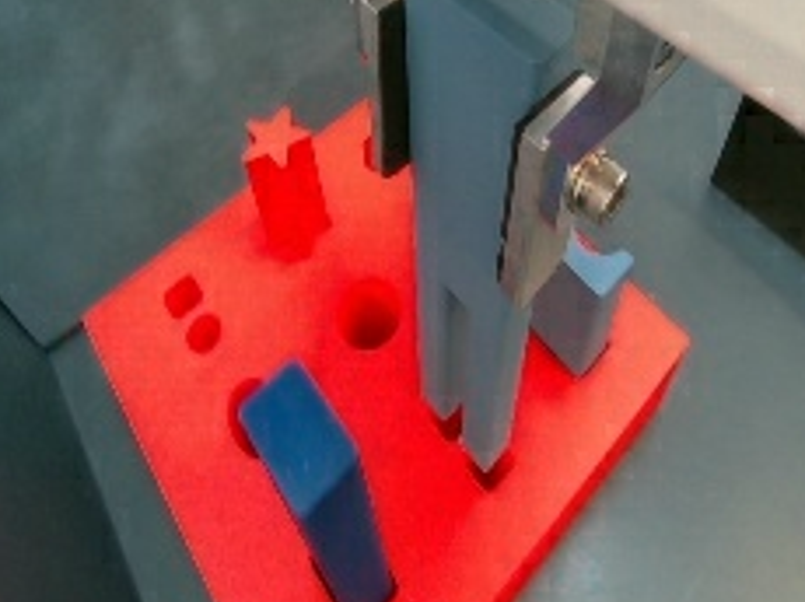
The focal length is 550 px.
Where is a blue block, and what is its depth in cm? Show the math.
Position in the image: (313, 463)
Edge pixels: (293, 513), (362, 478)
Apparent span = √((362 − 293)² + (513 − 478)²) = 77 px
Actual span ≈ 2.0 cm
Distance from the camera = focal length × actual span / apparent span = 550 × 2.0 / 77 = 14.3 cm
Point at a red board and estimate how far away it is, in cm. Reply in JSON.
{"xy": [460, 551], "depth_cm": 23.5}
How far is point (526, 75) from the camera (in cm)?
10.9
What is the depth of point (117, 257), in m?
0.361
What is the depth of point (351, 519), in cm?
16.2
